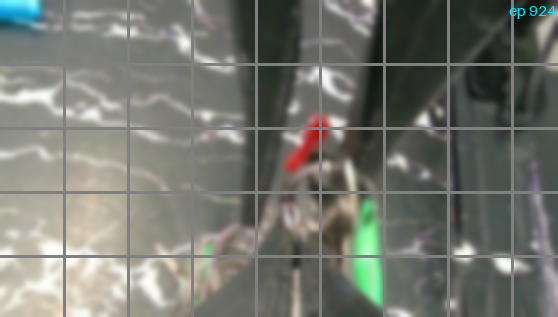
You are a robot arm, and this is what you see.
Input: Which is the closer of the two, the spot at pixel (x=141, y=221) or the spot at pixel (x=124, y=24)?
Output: The spot at pixel (x=141, y=221).
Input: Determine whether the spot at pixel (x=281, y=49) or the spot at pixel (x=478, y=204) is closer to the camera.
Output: The spot at pixel (x=281, y=49).
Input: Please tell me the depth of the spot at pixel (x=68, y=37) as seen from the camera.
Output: ~0.347m.
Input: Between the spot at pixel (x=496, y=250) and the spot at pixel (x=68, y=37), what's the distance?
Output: ~0.316m.
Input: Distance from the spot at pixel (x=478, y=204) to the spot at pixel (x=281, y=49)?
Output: ~0.304m.
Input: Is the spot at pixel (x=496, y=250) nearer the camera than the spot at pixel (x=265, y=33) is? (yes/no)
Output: No.
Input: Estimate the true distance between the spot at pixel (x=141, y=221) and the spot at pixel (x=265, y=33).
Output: ~0.220m.
